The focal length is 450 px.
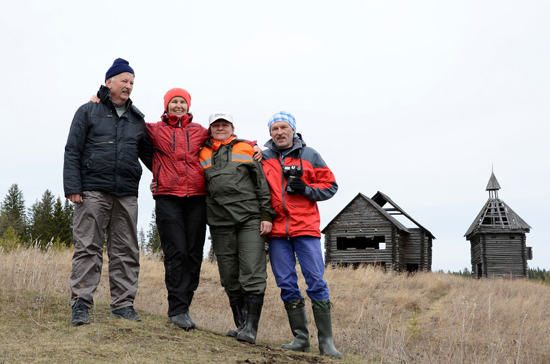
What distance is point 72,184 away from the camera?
4.24 meters

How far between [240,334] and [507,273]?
2591 centimetres

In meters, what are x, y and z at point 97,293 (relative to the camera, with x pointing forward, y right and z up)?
(6.95, -2.74, -1.72)

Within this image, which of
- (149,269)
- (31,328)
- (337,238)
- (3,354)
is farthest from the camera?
(337,238)

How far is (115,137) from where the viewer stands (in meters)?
4.51

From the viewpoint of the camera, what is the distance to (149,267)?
41.3 ft

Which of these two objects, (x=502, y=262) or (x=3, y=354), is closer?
(x=3, y=354)

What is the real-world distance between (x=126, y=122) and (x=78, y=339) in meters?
2.13

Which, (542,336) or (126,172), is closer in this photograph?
(126,172)

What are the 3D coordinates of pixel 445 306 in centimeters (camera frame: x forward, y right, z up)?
(1182, 452, -329)

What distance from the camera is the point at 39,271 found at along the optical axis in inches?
251

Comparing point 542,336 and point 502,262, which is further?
point 502,262

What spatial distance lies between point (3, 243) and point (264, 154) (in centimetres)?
1152

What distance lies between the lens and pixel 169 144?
4.64 m

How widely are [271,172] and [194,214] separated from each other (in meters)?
0.92

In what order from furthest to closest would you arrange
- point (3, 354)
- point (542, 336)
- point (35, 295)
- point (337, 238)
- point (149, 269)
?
point (337, 238), point (149, 269), point (542, 336), point (35, 295), point (3, 354)

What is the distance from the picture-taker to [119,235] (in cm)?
460

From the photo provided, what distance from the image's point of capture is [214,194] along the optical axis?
14.8 ft

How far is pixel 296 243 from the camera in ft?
15.1

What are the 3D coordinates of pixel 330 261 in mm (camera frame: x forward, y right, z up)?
(23056, 2856, -4108)

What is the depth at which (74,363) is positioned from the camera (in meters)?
3.12

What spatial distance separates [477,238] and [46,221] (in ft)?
134

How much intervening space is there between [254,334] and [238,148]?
189cm
